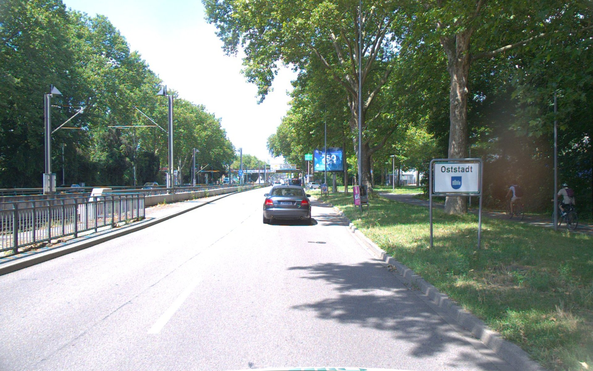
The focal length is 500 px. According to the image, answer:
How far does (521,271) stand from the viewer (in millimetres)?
7432

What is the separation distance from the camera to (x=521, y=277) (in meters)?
6.66

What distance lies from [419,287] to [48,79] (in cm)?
4621

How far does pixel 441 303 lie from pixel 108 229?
1155 cm

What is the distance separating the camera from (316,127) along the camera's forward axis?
5089 cm

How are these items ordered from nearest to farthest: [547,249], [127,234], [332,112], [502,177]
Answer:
1. [547,249]
2. [127,234]
3. [502,177]
4. [332,112]

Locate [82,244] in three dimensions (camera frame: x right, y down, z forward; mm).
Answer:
(-5118, 1378, 11628)

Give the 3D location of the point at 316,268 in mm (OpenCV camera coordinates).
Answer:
(279, 1511, 9192)

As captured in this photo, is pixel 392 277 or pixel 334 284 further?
pixel 392 277

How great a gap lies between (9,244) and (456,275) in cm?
976

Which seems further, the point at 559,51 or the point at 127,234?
the point at 127,234

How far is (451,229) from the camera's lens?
13947 millimetres

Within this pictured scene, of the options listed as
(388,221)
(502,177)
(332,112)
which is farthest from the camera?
(332,112)

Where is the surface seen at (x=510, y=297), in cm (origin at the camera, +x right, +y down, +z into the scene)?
(252, 132, 602)

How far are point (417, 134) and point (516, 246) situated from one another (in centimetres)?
5782

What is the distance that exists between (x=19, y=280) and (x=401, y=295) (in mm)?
6006

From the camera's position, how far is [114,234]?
45.4 ft

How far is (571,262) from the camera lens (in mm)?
8097

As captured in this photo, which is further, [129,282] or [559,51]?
[559,51]

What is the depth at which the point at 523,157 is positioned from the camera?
3110 centimetres

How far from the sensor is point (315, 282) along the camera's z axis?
8029 mm

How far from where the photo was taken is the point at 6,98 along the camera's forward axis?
43.7 metres

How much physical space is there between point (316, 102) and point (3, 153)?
32.5m
